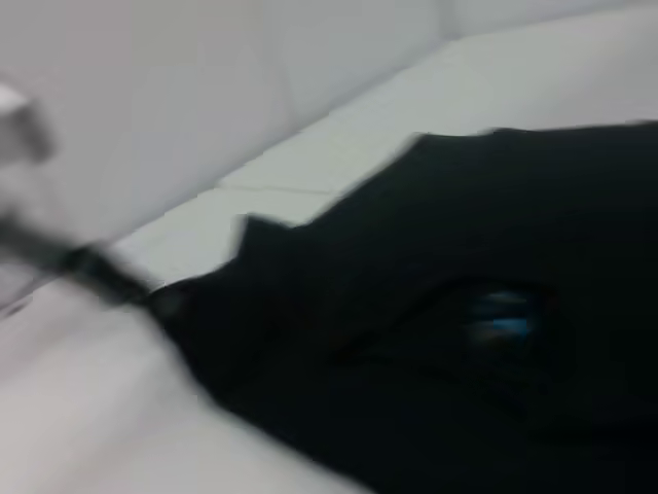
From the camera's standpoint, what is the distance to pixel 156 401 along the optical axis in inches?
18.35

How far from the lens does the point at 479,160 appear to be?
0.640 meters

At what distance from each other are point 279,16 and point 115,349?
61.1 centimetres

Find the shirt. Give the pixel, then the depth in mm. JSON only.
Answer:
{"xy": [463, 391], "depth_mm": 347}

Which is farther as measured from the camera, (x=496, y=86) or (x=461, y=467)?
(x=496, y=86)

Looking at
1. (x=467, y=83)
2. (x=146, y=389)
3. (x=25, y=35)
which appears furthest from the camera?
(x=467, y=83)

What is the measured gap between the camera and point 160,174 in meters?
0.895

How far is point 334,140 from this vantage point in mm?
907

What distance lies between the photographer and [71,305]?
2.321 ft

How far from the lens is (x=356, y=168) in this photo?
0.763 m

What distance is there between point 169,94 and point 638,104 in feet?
1.963

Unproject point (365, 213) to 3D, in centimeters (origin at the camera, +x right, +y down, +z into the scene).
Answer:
(3.0, -3.5, 62.2)

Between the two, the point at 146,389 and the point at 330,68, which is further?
the point at 330,68

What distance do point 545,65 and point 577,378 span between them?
639 mm

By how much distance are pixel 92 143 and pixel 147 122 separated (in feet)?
0.267

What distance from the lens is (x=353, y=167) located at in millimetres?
772

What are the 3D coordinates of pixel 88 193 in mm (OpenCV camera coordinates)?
(-329, -72, 836)

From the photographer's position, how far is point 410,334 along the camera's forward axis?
41.1 cm
